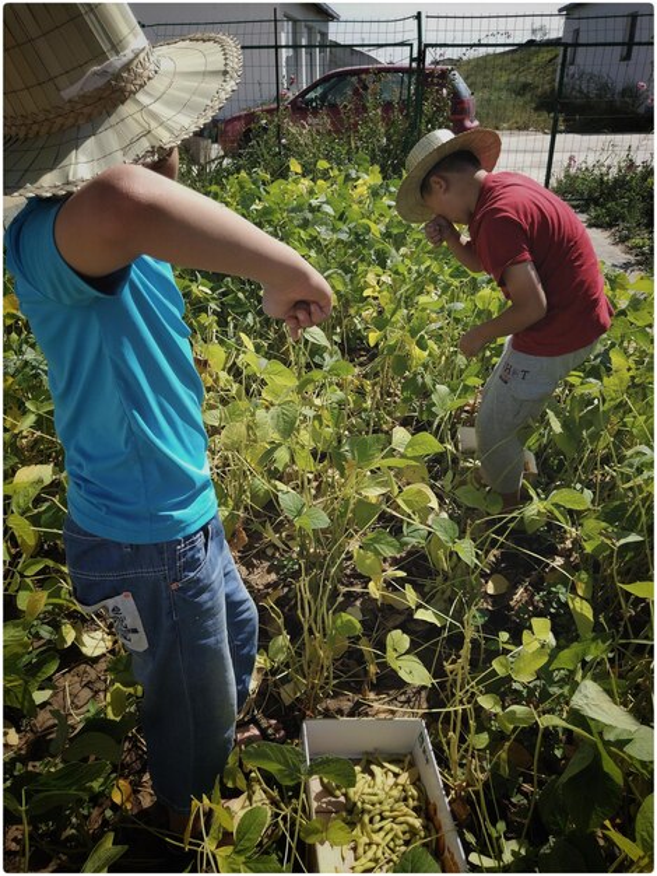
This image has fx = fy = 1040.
1. The straw hat at (x=436, y=154) length? Report lengths in metres.
about 0.34 m
2. Find the real distance, not the image one, between the boy in red shirt at (x=523, y=274) and the white wooden crate at (x=382, y=746). Report lengths in metres.
about 1.27 m
